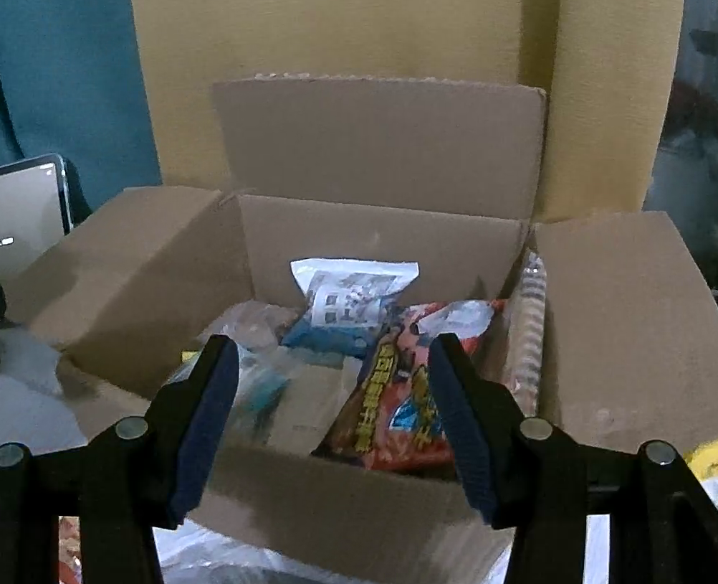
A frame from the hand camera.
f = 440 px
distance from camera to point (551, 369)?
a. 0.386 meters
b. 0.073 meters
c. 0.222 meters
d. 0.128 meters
c.
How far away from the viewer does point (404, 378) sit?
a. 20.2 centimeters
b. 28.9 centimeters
b.
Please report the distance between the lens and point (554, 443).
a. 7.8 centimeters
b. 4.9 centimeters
a.
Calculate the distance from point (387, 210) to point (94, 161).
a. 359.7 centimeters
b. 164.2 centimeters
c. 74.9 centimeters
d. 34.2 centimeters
d.
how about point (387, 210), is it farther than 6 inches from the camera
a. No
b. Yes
b.
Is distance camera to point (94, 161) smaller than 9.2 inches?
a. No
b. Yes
a.
